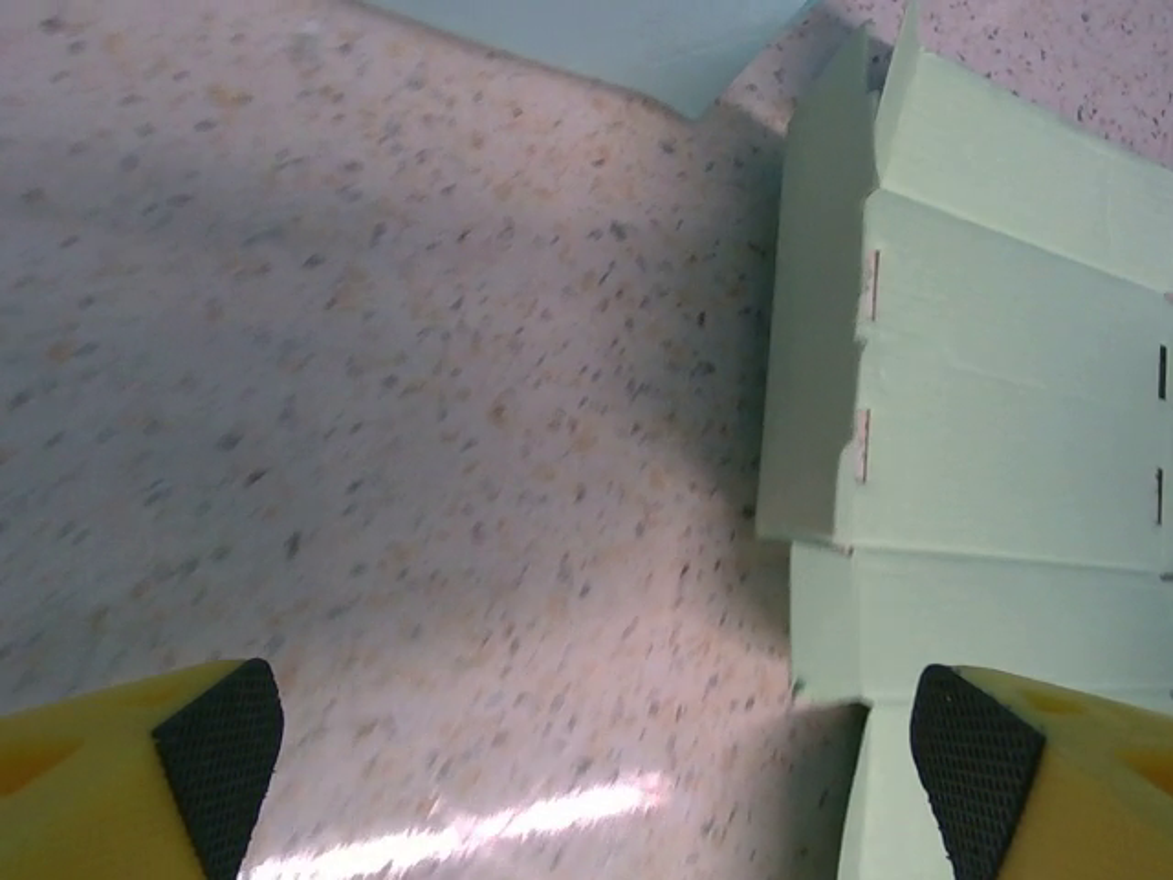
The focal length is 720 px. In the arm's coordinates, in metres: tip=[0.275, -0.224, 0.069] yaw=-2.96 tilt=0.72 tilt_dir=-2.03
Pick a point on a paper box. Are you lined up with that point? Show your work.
Paper box: at (1008, 422)
Spot straight below the gripper: (465, 630)
Error right in the image ≈ 0.173 m
Error up in the image ≈ 0.050 m
Image right, in the arm's axes = (cos(yaw), sin(yaw)) = (cos(-2.96), sin(-2.96)) = (-0.984, -0.181)
Image up, in the arm's axes = (-sin(yaw), cos(yaw)) = (0.181, -0.984)
Move = error right × image right + error up × image up = 0.173 × (-0.984, -0.181) + 0.050 × (0.181, -0.984) = (-0.161, -0.081) m
New position = tip + move = (0.275, -0.224) + (-0.161, -0.081) = (0.114, -0.305) m
Length of the move = √((-0.161)² + (-0.081)²) = 0.180 m
Lined up (within 0.02 m)? 0.180 ≥ 0.02, so no
